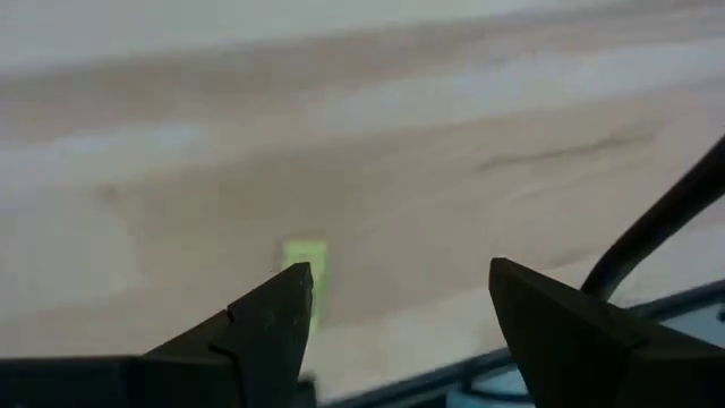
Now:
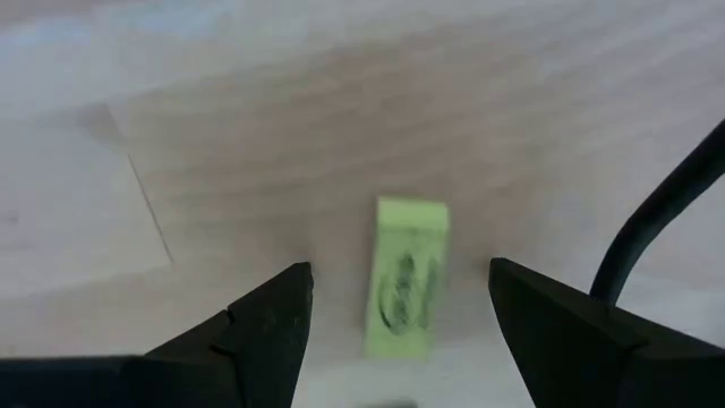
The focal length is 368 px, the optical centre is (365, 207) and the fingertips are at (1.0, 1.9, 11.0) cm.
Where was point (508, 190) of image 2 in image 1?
[359, 233]
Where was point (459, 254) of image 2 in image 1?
[335, 272]
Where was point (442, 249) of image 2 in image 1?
[323, 269]
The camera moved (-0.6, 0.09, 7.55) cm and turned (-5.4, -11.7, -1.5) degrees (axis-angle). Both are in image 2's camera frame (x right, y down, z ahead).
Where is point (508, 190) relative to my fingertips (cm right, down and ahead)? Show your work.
Match in image 1: (359, 233)
Lens distortion: small
Corrected for the turn = (359, 233) rotated by (5.4, 11.7, 1.5) degrees = (435, 199)
Shift in x = 435 − 508 = -73 px
Pixels from centre = 435 − 365 = 70 px
Depth = (focal length × move right − pixels from centre × move ahead) / shift = (368 × (-0.6) − 70 × 7.55) / (-73) = (-220.8 − 528.5) / (-73) = -749.3 / (-73) = 10.3 cm
Right of the camera = (x − centre x) × depth / focal length = (508 − 365) × 10.3 / 368 = 4.0 cm
Down from the camera = (y − centre y) × depth / focal length = (190 − 207) × 10.3 / 368 = -0.5 cm
Offset = (right, down, depth) − fingertips = (4.0, -0.5, 10.3) − (1.0, 1.9, 11.0) = (3.0, -2.4, -0.7) cm
Between the fingers? no
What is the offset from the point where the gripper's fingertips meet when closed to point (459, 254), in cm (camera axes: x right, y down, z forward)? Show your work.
Match in image 1: (335, 272)
Lens distortion: small
Corrected for the turn = (335, 272) rotated by (5.4, 11.7, 1.5) degrees = (409, 237)
Shift in x = 409 − 459 = -50 px
Pixels from centre = 409 − 365 = 44 px
Depth = (focal length × move right − pixels from centre × move ahead) / shift = (368 × (-0.6) − 44 × 7.55) / (-50) = (-220.8 − 332.2) / (-50) = -553 / (-50) = 11.1 cm
Right of the camera = (x − centre x) × depth / focal length = (459 − 365) × 11.1 / 368 = 2.8 cm
Down from the camera = (y − centre y) × depth / focal length = (254 − 207) × 11.1 / 368 = 1.4 cm
Offset = (right, down, depth) − fingertips = (2.8, 1.4, 11.1) − (1.0, 1.9, 11.0) = (1.8, -0.5, 0.1) cm
Between the fingers? yes
